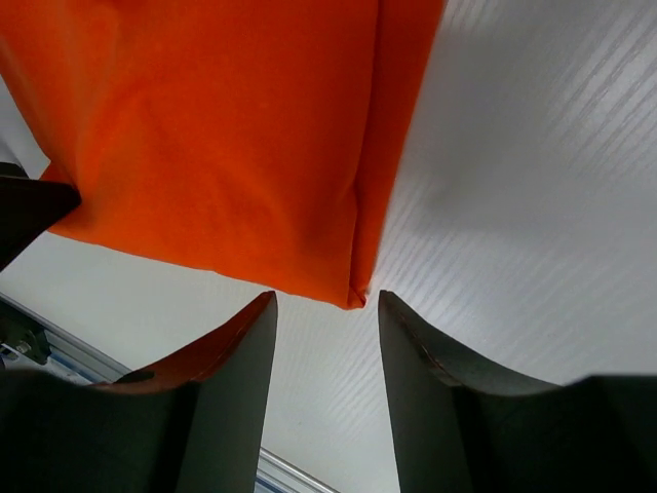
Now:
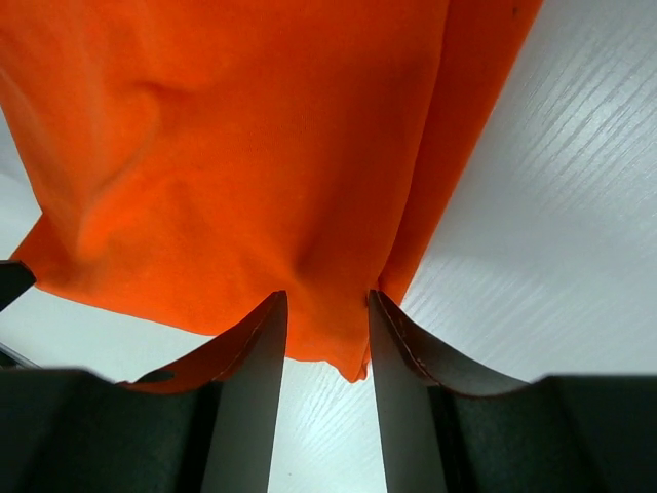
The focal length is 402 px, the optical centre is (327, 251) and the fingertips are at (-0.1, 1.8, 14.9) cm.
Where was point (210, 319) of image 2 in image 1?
[197, 250]
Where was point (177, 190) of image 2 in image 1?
[147, 109]
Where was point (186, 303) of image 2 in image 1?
[174, 233]
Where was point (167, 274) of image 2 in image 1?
[152, 203]
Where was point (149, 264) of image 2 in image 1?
[136, 193]
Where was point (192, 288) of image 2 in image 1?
[177, 215]
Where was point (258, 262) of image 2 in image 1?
[233, 183]
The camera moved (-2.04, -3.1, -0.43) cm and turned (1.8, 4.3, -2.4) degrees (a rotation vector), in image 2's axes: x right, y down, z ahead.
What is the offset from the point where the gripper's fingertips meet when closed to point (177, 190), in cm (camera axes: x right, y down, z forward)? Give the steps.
Match in image 1: (147, 109)
Lens distortion: small
Without the rotation = (147, 109) rotated by (-1.8, -4.3, 2.4) degrees = (118, 110)
Disparity in y = 110 - 190 = -80 px
Pixels from centre = 110 - 251 = -141 px
Depth = (focal length * move down - pixels from centre * move ahead) / disparity = (402 * (-3.1) - (-141) * (-0.43)) / (-80) = (-1246.2 - 60.63) / (-80) = -1306.83 / (-80) = 16.3 cm
Right of the camera = (x - centre x) * depth / focal length = (177 - 327) * 16.3 / 402 = -6.1 cm
Down from the camera = (y - centre y) * depth / focal length = (190 - 251) * 16.3 / 402 = -2.5 cm
Offset = (right, down, depth) - fingertips = (-6.1, -2.5, 16.3) - (-0.1, 1.8, 14.9) = (-6.0, -4.3, 1.4) cm
Would closing now pinch that exact spot? no
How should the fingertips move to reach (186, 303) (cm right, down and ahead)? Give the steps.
Match in image 1: (174, 233)
Lens distortion: small
Without the rotation = (174, 233) rotated by (-1.8, -4.3, 2.4) degrees = (139, 238)
Disparity in y = 238 - 303 = -65 px
Pixels from centre = 238 - 251 = -13 px
Depth = (focal length * move down - pixels from centre * move ahead) / disparity = (402 * (-3.1) - (-13) * (-0.43)) / (-65) = (-1246.2 - 5.59) / (-65) = -1251.79 / (-65) = 19.3 cm
Right of the camera = (x - centre x) * depth / focal length = (186 - 327) * 19.3 / 402 = -6.8 cm
Down from the camera = (y - centre y) * depth / focal length = (303 - 251) * 19.3 / 402 = 2.5 cm
Offset = (right, down, depth) - fingertips = (-6.8, 2.5, 19.3) - (-0.1, 1.8, 14.9) = (-6.7, 0.7, 4.4) cm
Would closing now pinch that exact spot? no
